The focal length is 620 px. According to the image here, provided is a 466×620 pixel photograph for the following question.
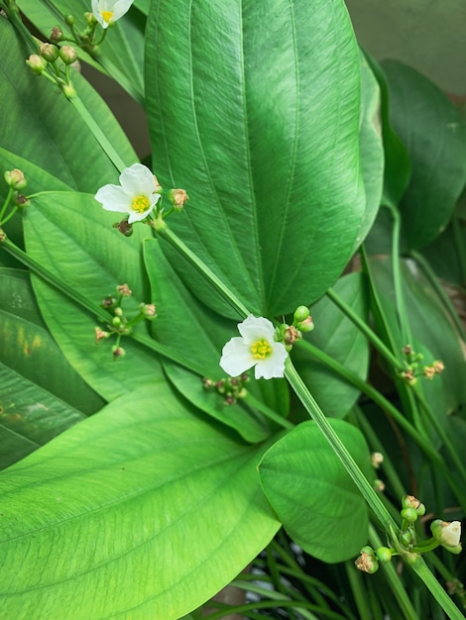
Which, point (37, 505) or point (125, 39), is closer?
point (37, 505)

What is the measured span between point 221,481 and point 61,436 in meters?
0.10

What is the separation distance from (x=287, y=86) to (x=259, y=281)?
12 cm

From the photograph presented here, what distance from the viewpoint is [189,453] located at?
38 centimetres

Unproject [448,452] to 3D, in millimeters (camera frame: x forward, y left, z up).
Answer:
(507, -178, -117)

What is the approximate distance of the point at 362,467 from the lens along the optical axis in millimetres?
399

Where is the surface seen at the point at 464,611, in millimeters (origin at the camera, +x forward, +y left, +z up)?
(461, -173, -226)

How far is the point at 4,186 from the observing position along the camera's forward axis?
14.5 inches

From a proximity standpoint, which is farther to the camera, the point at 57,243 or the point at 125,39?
the point at 125,39

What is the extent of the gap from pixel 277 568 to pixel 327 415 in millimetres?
143

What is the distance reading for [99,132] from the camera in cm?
32

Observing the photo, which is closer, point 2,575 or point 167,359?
point 2,575

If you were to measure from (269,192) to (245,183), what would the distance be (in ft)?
0.05

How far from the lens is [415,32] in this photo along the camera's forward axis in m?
0.60

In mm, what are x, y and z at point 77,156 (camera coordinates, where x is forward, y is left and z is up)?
(400, 101, 100)

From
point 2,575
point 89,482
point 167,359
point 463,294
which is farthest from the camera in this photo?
point 463,294

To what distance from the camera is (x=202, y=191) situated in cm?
37

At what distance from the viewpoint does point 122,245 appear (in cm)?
38

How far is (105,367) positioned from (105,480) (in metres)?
0.08

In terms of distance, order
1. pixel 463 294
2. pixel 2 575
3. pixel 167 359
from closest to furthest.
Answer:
pixel 2 575 < pixel 167 359 < pixel 463 294

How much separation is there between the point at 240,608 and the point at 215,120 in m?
0.33

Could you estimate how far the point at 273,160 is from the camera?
1.19 feet

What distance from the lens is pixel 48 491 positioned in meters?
0.31
